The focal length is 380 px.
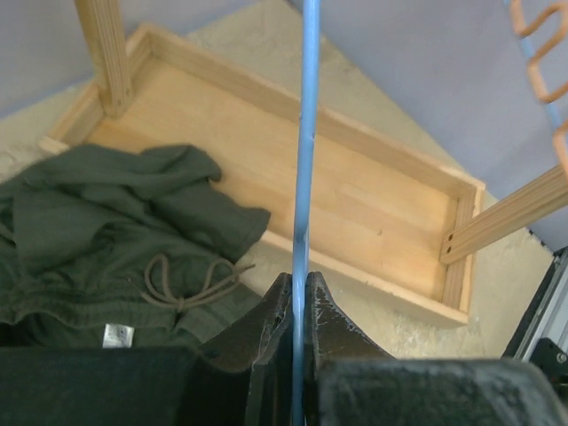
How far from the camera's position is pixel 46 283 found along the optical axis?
42.1 centimetres

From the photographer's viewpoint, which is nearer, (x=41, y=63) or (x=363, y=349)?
(x=363, y=349)

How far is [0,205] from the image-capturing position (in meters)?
0.431

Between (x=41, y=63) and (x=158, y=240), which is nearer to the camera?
(x=158, y=240)

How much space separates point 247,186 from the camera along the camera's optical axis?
54.4cm

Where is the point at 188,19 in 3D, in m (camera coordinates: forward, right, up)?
(0.622, -0.149, 0.306)

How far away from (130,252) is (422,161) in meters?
0.432

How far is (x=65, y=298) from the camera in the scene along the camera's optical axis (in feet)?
1.333

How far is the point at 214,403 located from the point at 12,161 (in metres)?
0.563

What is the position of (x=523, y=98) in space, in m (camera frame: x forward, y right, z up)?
(0.544, 0.364, 0.174)

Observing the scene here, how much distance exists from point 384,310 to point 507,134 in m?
0.359

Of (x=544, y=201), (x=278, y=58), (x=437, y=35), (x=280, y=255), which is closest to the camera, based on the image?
(x=544, y=201)

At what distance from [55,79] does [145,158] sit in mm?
193

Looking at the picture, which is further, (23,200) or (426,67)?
(426,67)

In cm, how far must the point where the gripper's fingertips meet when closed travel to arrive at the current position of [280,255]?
34.1

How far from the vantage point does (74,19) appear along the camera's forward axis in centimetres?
48.0

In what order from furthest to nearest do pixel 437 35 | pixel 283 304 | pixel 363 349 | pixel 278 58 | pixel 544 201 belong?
pixel 278 58, pixel 437 35, pixel 544 201, pixel 283 304, pixel 363 349

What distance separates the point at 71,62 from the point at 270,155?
0.283 m

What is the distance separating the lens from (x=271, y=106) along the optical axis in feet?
1.949

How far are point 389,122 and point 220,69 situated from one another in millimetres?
297

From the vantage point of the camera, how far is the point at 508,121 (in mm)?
584

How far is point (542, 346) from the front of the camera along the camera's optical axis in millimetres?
540

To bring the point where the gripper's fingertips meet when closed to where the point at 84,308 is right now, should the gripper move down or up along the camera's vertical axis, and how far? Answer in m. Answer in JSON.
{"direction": "down", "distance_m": 0.070}

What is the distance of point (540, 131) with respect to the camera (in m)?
0.556

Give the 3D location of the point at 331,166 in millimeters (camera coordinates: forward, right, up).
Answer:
(589, 75, 72)

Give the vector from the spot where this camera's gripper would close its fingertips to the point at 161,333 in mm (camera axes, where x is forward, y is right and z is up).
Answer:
(274, -137, -103)

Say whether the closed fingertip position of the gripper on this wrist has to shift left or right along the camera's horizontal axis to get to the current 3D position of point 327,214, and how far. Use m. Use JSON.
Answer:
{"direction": "right", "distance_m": 0.056}
